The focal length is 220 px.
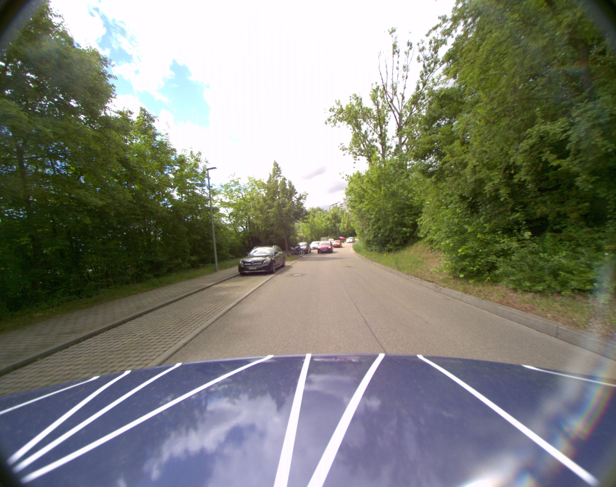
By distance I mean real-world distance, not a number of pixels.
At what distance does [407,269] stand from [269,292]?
21.0 ft

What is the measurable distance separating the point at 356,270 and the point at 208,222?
34.9 ft

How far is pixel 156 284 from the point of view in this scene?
9.09 meters

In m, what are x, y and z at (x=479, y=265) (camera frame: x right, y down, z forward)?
(4.60, 0.51, 5.83)

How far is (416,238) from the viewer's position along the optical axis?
13.1 meters

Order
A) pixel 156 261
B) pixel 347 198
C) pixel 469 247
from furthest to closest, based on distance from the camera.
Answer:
pixel 347 198 → pixel 156 261 → pixel 469 247

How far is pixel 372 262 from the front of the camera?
47.1 ft

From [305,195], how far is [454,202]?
15.5 meters

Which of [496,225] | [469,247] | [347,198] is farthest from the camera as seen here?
[347,198]

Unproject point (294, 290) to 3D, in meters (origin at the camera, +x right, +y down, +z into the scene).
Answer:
(-0.52, 1.59, 7.77)

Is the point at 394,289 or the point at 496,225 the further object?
the point at 394,289

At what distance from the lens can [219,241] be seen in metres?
15.9

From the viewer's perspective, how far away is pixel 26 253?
6900 millimetres

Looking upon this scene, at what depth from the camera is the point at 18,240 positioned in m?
4.83

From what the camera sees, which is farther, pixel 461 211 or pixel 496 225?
pixel 461 211

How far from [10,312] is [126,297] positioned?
2.35m

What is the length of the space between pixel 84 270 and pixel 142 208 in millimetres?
2858

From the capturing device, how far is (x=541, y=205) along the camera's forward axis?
16.3 feet

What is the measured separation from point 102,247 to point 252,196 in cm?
1812

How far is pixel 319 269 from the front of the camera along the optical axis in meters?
13.4

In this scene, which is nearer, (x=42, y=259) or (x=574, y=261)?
(x=574, y=261)

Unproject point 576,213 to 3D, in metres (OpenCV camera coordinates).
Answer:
(4.85, -0.59, 3.93)

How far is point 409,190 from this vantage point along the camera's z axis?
13257 millimetres
